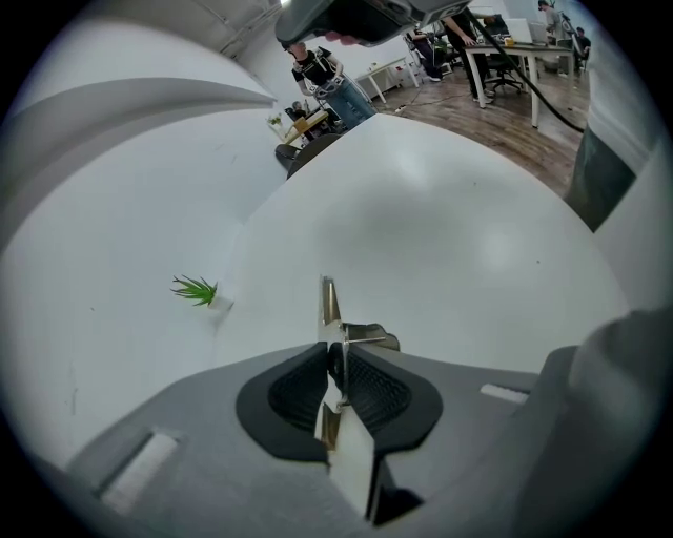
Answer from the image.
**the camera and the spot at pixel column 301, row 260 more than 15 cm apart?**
Yes.

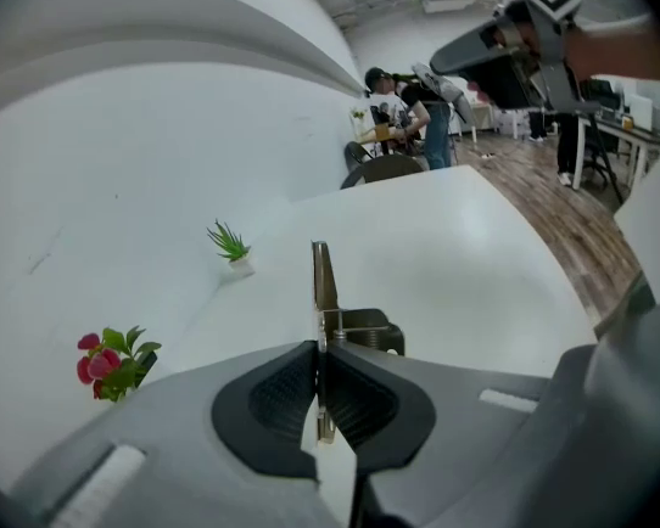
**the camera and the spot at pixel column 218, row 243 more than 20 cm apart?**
Yes.

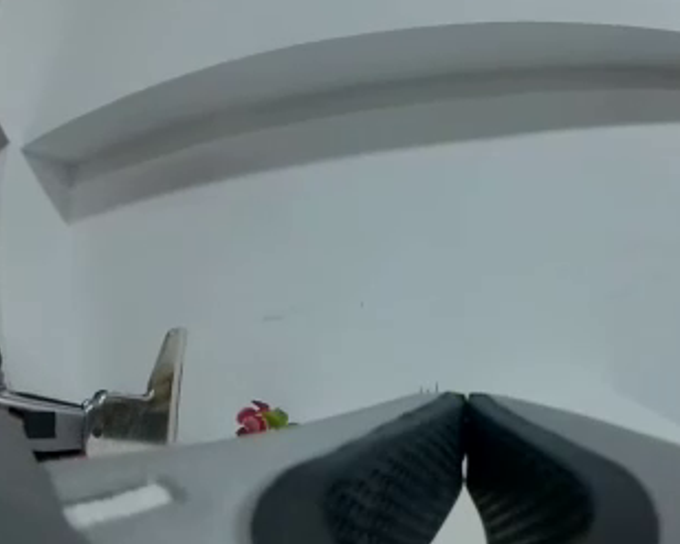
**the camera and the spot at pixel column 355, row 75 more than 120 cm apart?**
No.

